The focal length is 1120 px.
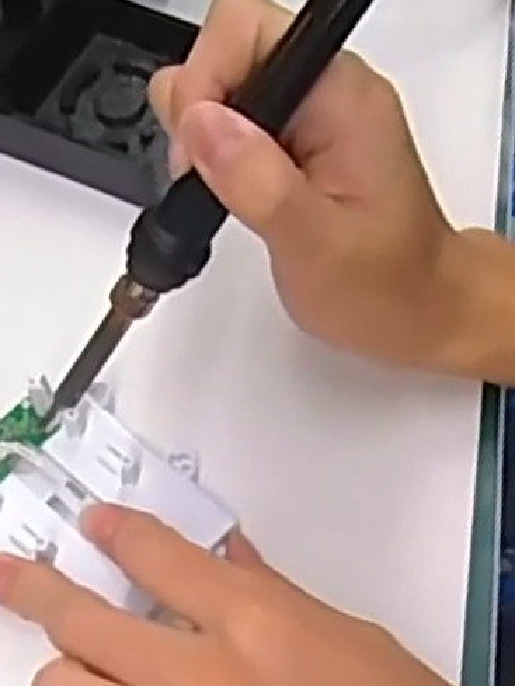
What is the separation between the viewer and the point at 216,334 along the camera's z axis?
380 mm

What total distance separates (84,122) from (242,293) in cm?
10.7

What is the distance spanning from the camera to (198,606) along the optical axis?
0.287 meters

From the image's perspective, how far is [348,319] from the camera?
1.076ft

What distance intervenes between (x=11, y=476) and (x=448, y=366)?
142mm

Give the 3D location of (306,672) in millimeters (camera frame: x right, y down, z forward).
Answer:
(12, 82, 274)

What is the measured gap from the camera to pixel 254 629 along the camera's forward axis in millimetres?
277

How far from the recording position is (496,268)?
36.0cm

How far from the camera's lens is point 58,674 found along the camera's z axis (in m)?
0.293

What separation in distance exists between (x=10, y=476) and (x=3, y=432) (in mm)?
16

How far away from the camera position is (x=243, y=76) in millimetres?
296

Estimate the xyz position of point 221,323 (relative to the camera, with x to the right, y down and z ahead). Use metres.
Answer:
(-0.012, -0.006, 0.380)

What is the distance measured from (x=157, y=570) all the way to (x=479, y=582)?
0.104 meters

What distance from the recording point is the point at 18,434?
0.363m

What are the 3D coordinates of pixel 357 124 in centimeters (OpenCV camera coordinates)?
(2.7, -5.8, 30.1)

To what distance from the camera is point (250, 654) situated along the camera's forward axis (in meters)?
0.275
